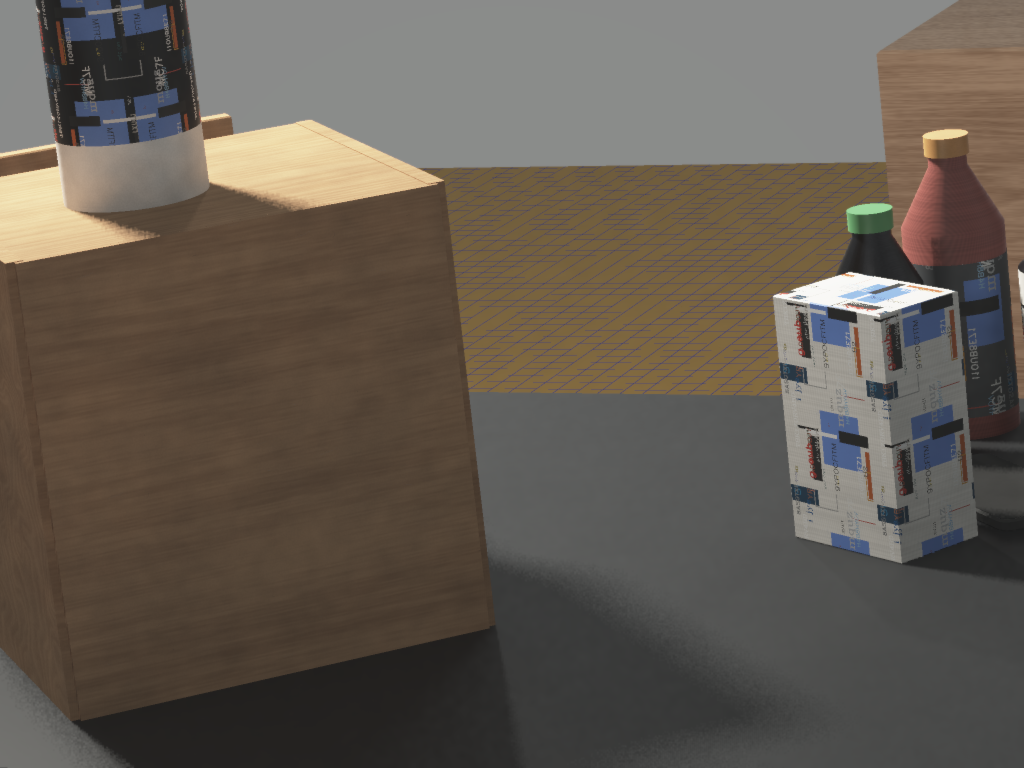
* **distance between the bottle at pixel (970,265) and the box at pixel (876,416):** 0.9 feet
* **the bottle at pixel (970,265) depth value:** 9.0 feet
* **range the spot at (942,238) to the spot at (403,380):** 1.5 feet
* **depth of the box at pixel (876,416):** 8.2 feet
* **lens-to-spot at (403,380) distance:** 8.0 feet
* **the spot at (297,452) camera range:** 7.9 feet
* **sensor-to-spot at (357,373) distance:** 8.0 feet
